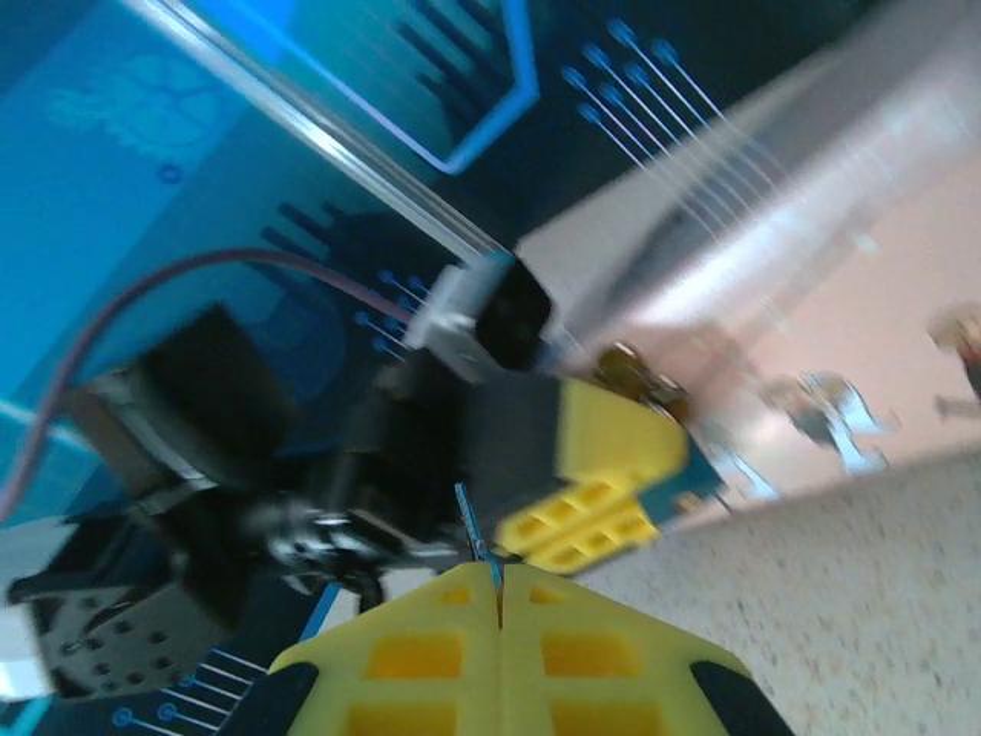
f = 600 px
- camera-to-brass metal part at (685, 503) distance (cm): 17.4
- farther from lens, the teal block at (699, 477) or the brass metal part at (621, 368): brass metal part
